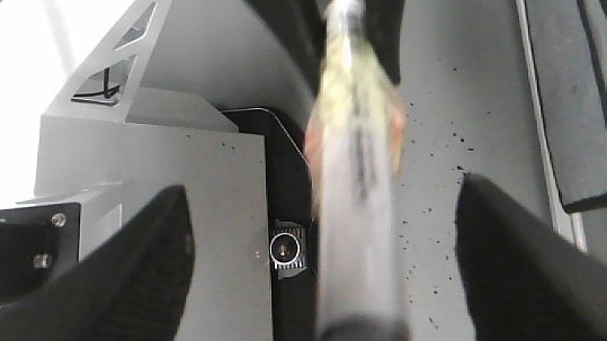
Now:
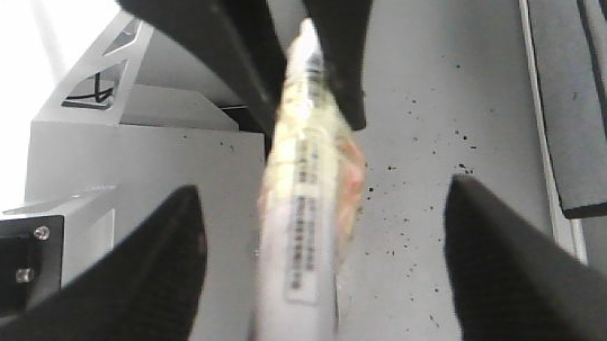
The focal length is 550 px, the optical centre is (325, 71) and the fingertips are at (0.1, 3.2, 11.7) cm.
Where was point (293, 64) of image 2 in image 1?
[334, 21]
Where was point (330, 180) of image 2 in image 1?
[380, 119]
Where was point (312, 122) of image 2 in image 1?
[358, 68]
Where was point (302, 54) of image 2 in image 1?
[342, 11]
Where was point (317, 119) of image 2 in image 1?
[362, 66]
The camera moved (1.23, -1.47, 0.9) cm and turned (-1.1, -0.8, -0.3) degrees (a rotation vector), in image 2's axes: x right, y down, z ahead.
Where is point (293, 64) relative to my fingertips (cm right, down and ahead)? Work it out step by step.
In image 1: (334, 21)
Lens distortion: small
Corrected for the turn = (334, 21) rotated by (1.1, 0.8, 0.3) degrees = (342, 10)
Parallax in y = 10 - 64 = -54 px
Pixels from centre = 10 - 71 = -61 px
Depth = (focal length · move down - pixels from centre · move ahead) / parallax = (550 · (-1.47) - (-61) · 0.9) / (-54) = (-808.5 - (-54.9)) / (-54) = -753.6 / (-54) = 14.0 cm
Right of the camera = (x - centre x) · depth / focal length = (293 - 325) · 14.0 / 550 = -0.8 cm
Down from the camera = (y - centre y) · depth / focal length = (64 - 71) · 14.0 / 550 = -0.2 cm
From the fingertips = (right, down, depth) - fingertips = (-0.8, -0.2, 14.0) - (0.1, 3.2, 11.7) = (-0.9, -3.4, 2.3) cm
Between the fingers? no
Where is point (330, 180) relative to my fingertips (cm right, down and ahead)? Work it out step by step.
In image 1: (380, 119)
Lens distortion: small
Corrected for the turn = (380, 119) rotated by (1.1, 0.8, 0.3) degrees = (387, 109)
Parallax in y = 109 - 180 = -71 px
Pixels from centre = 109 - 71 = 38 px
Depth = (focal length · move down - pixels from centre · move ahead) / parallax = (550 · (-1.47) - 38 · 0.9) / (-71) = (-808.5 - 34.2) / (-71) = -842.7 / (-71) = 11.9 cm
Right of the camera = (x - centre x) · depth / focal length = (330 - 325) · 11.9 / 550 = 0.1 cm
Down from the camera = (y - centre y) · depth / focal length = (180 - 71) · 11.9 / 550 = 2.4 cm
From the fingertips = (right, down, depth) - fingertips = (0.1, 2.4, 11.9) - (0.1, 3.2, 11.7) = (0.0, -0.8, 0.2) cm
Between the fingers? yes
